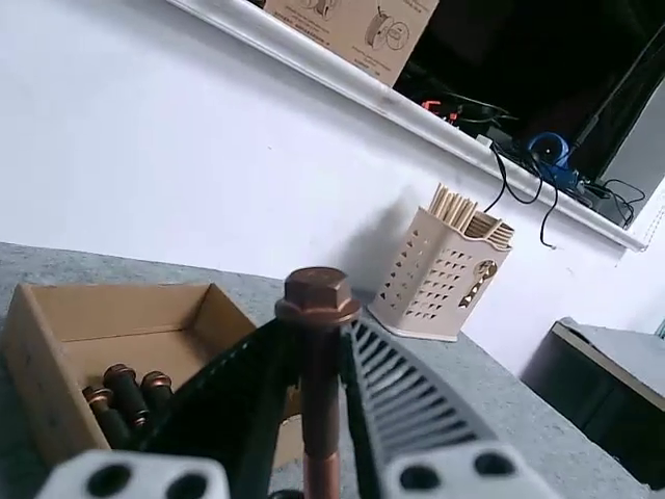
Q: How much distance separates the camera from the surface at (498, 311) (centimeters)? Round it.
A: 99 cm
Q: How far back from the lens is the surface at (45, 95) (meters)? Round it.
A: 0.38 m
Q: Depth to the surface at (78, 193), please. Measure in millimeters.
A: 434 mm
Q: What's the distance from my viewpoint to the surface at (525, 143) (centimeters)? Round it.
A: 93 cm
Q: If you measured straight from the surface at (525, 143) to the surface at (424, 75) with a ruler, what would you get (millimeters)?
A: 333 mm
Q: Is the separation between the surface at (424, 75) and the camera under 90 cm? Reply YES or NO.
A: YES
